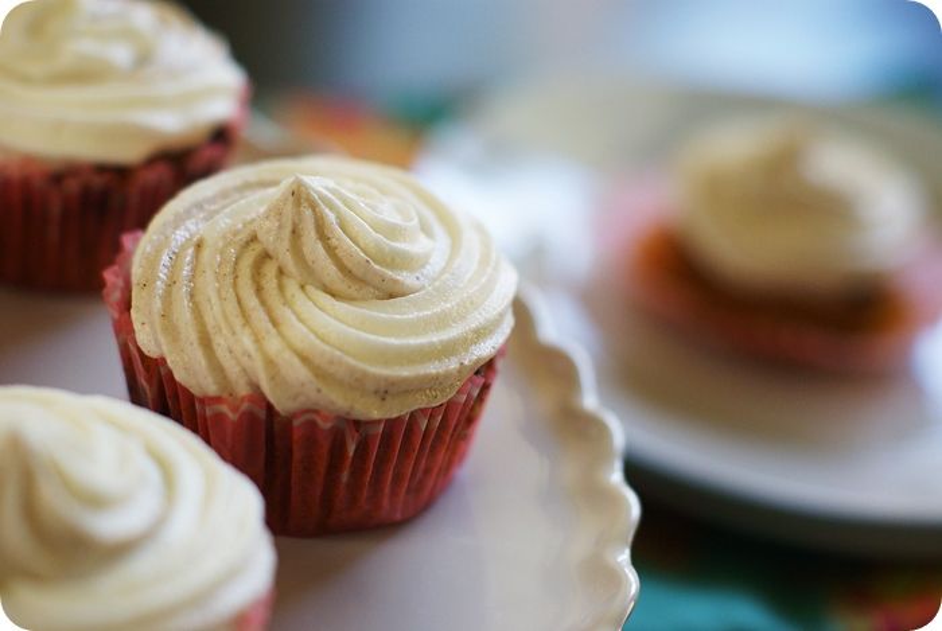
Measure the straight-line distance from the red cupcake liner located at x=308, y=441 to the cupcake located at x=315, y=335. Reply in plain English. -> It's about 2.0 centimetres.
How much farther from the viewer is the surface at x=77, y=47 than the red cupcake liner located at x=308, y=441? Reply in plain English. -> About 4.9 centimetres.
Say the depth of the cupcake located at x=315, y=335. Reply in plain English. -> I'd estimate 29.5 centimetres.
